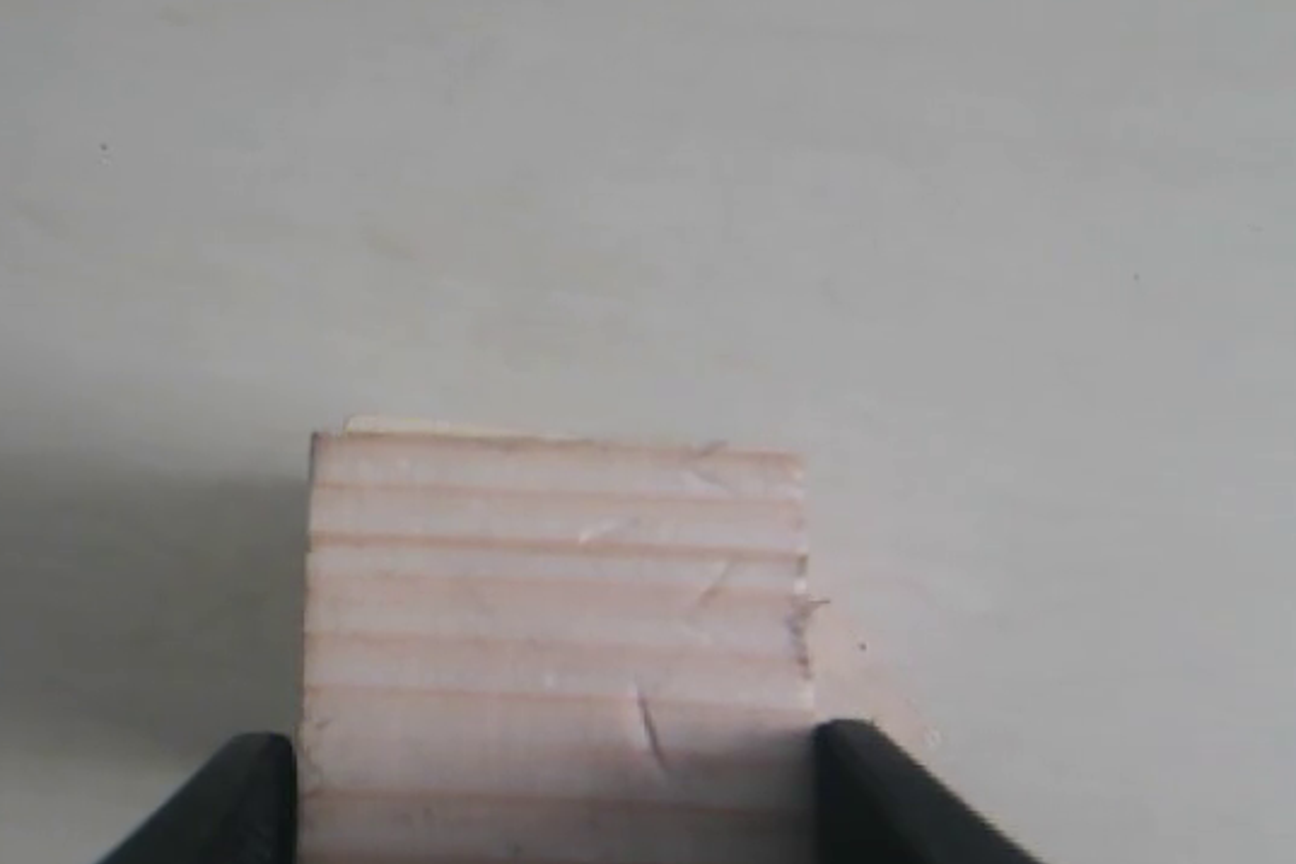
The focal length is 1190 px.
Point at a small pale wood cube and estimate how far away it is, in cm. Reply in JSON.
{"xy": [558, 691], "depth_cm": 10.9}
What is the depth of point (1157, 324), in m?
0.32
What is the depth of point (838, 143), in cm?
32.9
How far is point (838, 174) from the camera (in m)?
0.33
